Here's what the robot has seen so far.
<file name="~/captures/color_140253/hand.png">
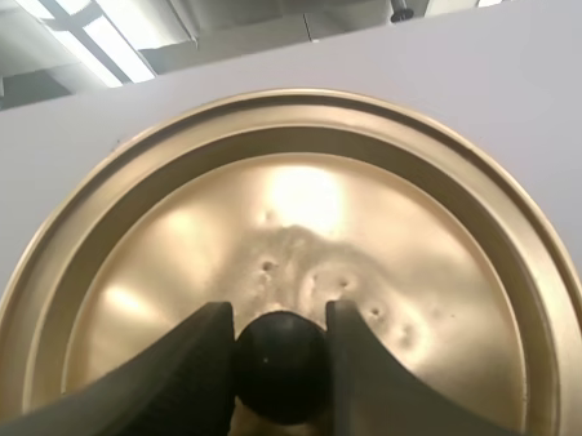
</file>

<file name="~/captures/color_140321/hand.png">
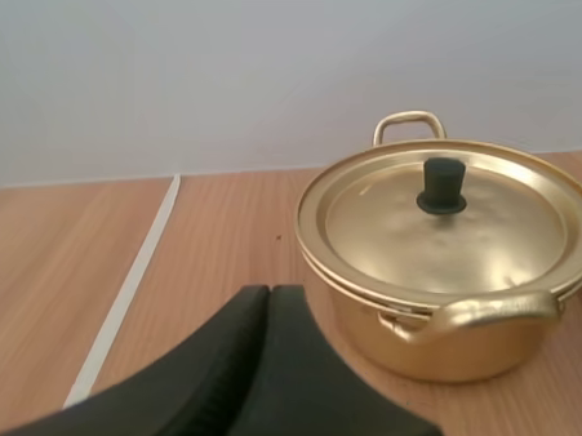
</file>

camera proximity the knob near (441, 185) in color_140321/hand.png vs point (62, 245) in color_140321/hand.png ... The knob near (441, 185) in color_140321/hand.png
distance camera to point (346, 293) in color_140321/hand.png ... 0.25 m
